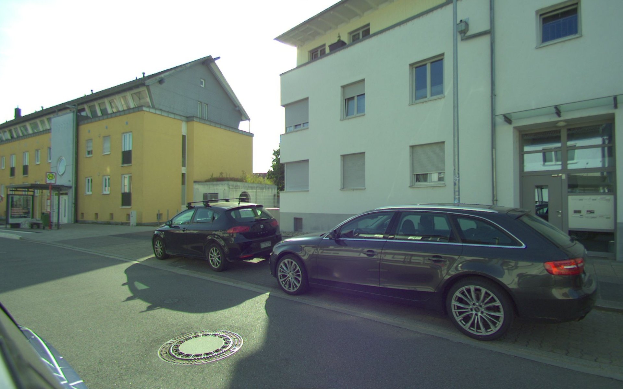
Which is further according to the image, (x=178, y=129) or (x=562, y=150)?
(x=178, y=129)

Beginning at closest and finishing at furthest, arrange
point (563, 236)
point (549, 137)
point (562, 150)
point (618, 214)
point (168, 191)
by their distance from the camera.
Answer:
point (563, 236) < point (618, 214) < point (562, 150) < point (549, 137) < point (168, 191)

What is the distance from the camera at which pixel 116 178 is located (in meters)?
22.5

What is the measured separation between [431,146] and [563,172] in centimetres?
349

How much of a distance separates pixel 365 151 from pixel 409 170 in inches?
80.4

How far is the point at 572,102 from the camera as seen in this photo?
26.0 feet

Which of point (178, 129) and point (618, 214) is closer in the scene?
point (618, 214)

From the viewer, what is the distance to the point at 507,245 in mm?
3415

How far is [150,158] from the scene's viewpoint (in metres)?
21.7

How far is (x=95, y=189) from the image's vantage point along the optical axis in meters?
23.8

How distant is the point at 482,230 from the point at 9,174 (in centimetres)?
4213

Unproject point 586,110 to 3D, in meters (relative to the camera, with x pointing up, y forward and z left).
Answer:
(1.92, 7.74, -6.69)

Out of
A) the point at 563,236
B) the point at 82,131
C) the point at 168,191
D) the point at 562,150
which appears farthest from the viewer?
the point at 82,131

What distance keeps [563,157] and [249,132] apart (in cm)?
2377

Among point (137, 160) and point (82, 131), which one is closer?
point (137, 160)

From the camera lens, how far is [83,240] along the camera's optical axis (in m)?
13.5

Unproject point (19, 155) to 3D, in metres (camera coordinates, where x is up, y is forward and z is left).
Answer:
(3.51, 30.77, 27.30)

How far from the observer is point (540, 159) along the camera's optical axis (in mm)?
9915

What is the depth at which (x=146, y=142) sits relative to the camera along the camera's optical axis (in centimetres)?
2134

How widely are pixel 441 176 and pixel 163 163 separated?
1867cm

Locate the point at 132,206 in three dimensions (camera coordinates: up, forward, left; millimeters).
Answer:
(-812, 21482, 11579)

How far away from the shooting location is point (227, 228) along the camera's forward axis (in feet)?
22.3

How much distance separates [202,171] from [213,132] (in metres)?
3.29
